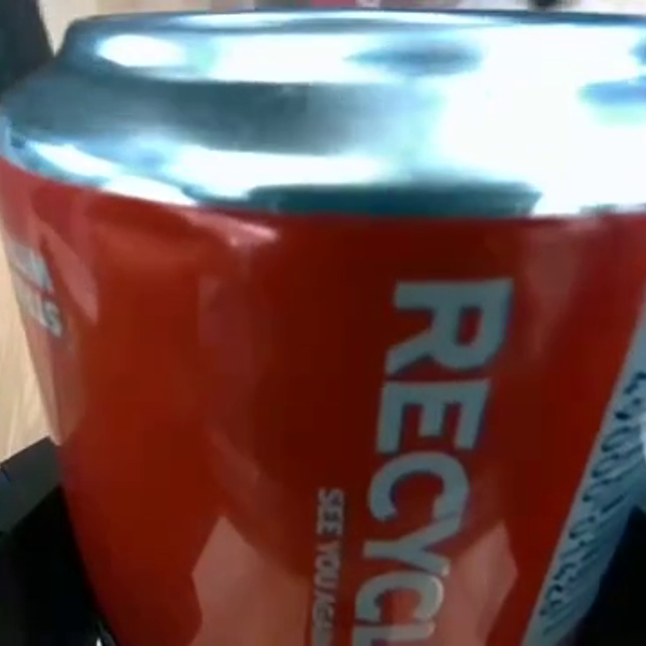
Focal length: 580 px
In the gripper frame, where vertically is the can at (375, 221) compared with the gripper's line of pointing? (in centimeters) Count down as positive.

-4.8

